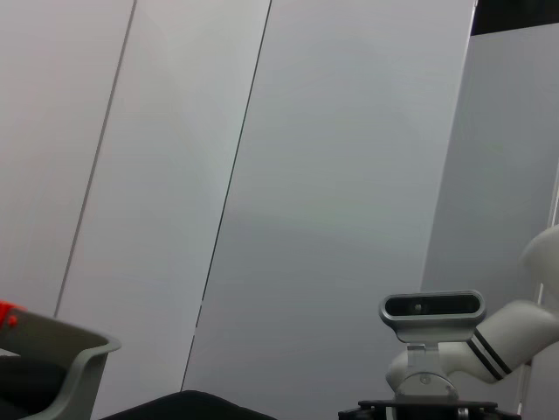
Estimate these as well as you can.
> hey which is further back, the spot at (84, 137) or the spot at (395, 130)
Comparing how far the spot at (84, 137) and the spot at (395, 130) are from the camera, the farther is the spot at (395, 130).
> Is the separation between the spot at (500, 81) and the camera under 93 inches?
yes
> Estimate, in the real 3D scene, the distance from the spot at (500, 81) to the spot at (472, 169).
The estimated distance from the spot at (472, 169) to the spot at (500, 81) is 7.6 inches.
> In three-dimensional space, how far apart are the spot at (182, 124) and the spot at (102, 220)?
The Euclidean distance from the spot at (182, 124) to the spot at (102, 220) measures 8.8 inches.
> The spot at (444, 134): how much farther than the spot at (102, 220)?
Depth-wise, the spot at (444, 134) exceeds the spot at (102, 220) by 10.2 inches.
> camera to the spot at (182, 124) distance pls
The spot at (182, 124) appears at a camera distance of 33.4 inches.
